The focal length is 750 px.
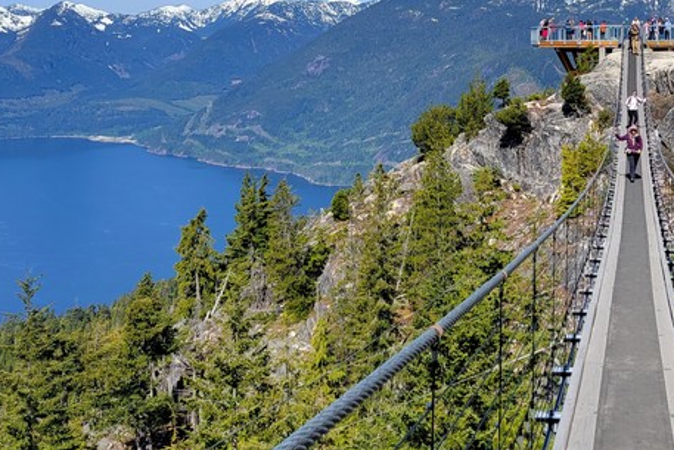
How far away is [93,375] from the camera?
117ft

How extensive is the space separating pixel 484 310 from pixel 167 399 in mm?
18769

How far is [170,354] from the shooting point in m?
35.7

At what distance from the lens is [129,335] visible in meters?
33.5

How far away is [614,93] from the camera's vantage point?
3139 centimetres

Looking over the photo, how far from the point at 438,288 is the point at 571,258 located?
4.85 meters

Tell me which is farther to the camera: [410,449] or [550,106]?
[550,106]

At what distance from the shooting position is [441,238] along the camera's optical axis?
3266 cm

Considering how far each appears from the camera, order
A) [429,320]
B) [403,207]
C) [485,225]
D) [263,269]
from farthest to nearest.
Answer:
[263,269], [403,207], [485,225], [429,320]

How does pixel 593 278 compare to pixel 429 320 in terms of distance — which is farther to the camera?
pixel 429 320

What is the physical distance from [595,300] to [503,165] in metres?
25.7

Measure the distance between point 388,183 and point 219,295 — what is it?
1266cm

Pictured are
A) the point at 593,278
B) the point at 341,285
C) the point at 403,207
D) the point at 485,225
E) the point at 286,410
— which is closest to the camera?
the point at 593,278

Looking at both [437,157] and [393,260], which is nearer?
[393,260]

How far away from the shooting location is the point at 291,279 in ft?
136

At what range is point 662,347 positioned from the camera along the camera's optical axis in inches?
303

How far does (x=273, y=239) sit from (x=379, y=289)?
58.9ft

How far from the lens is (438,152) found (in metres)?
39.9

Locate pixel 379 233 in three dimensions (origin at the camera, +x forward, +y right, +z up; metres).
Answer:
(32.23, 1.83, -0.36)

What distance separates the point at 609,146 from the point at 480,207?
715 cm

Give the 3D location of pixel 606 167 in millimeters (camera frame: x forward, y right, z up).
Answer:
(23390, 8406, 1804)

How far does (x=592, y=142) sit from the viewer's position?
26.9 m

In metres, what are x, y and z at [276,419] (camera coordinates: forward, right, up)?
(18.52, -1.48, -4.72)
